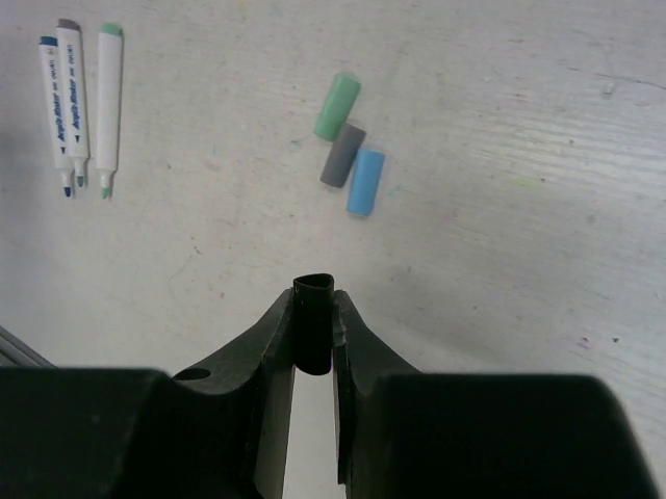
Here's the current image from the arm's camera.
Which one is farther, camera-wise: the white marker pen at 109,73 or the short light-blue plastic pen cap at 368,166? the white marker pen
how long is the short light-blue plastic pen cap at 368,166 1.2 inches
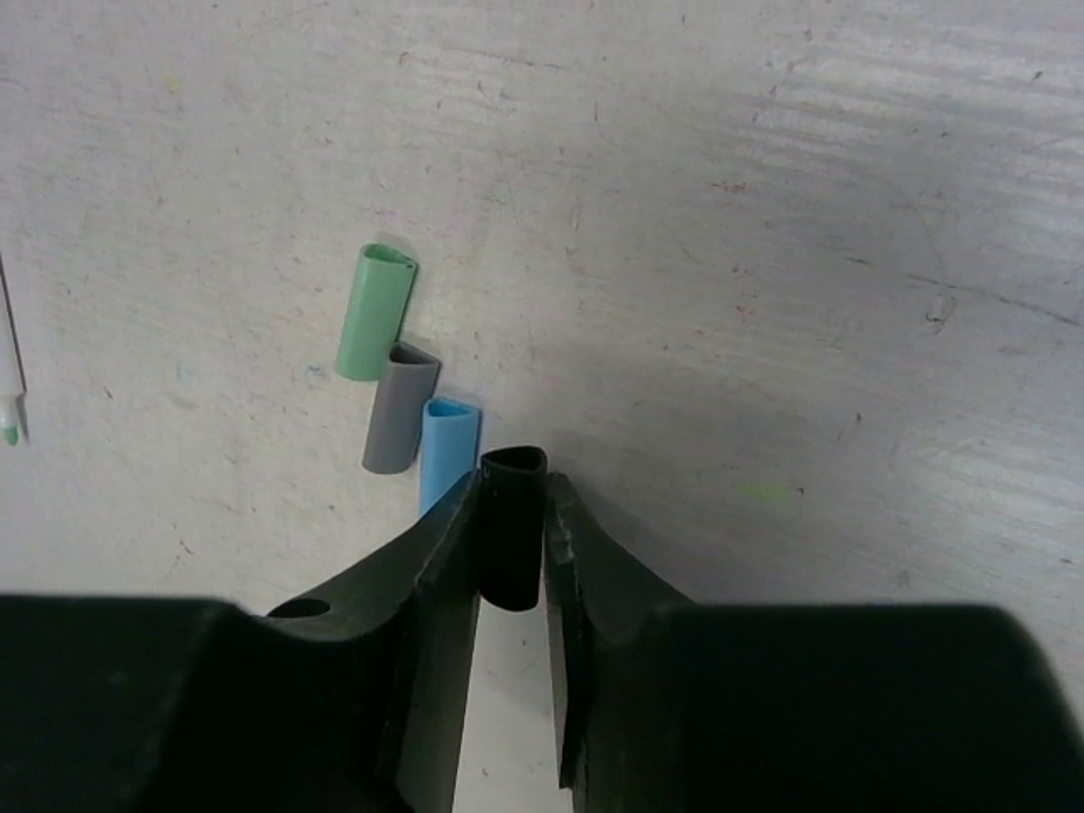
Which one is farther, camera-wise: the green cap at 381,278 or the white marker pen? the white marker pen
how long is the green cap at 381,278 1.2 inches
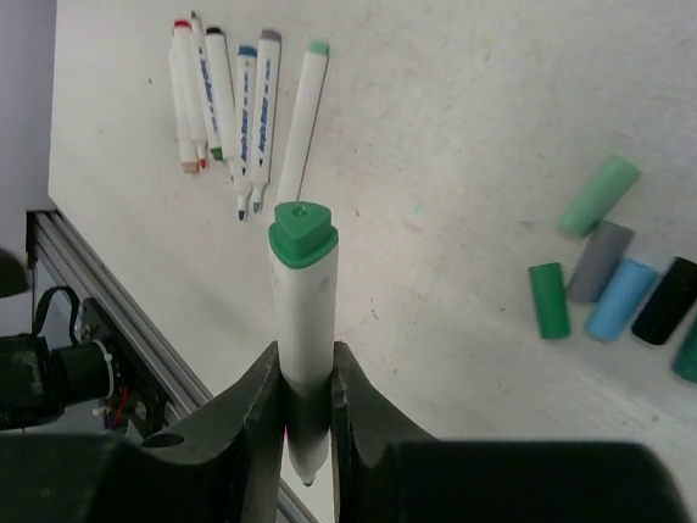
Which one is farther, camera-wise: the white marker pen at 247,54 or the green pen cap at 615,176? the white marker pen
